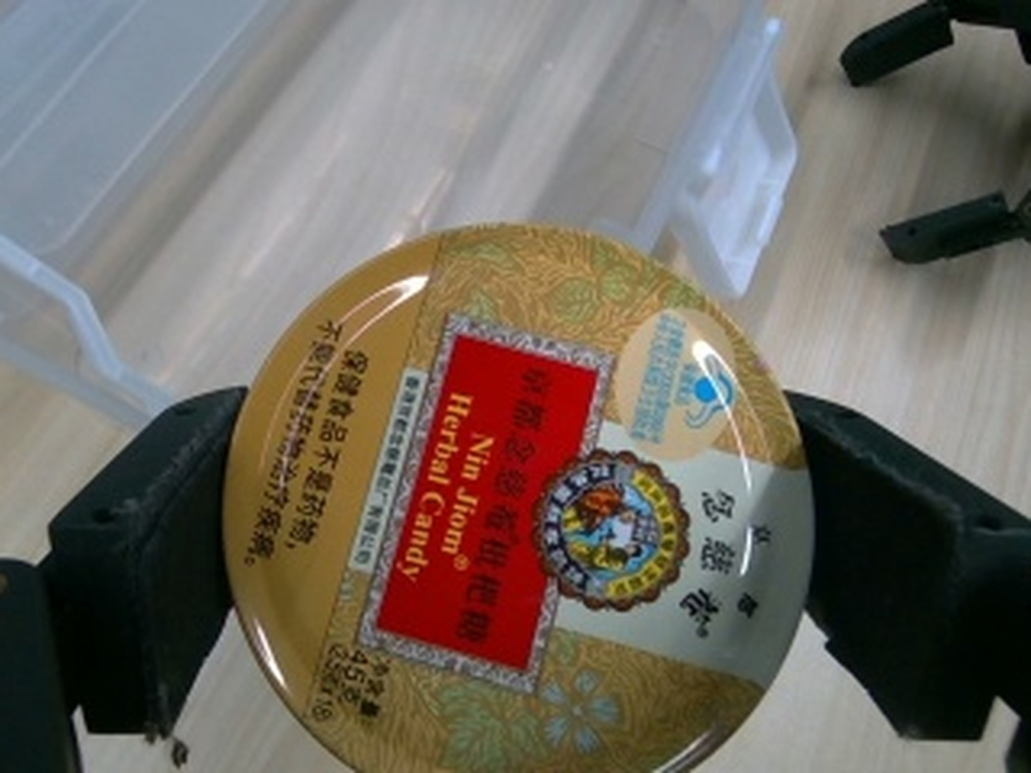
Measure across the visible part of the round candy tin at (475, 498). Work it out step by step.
True size ≈ 6.6 cm
Opposite edges: (226, 501), (809, 495)
Apparent size = sqrt((809 - 226)^2 + (501 - 495)^2) = 583 px
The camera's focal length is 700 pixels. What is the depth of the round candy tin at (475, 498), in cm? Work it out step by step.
Depth = focal length * true size / apparent size = 700 * 6.6 / 583 = 7.9 cm
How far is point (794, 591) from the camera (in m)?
0.077
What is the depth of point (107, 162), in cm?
30.7
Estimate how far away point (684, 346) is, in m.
0.079
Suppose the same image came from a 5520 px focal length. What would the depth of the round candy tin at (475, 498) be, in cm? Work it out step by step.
Depth = focal length * true size / apparent size = 5520 * 6.6 / 583 = 62.5 cm
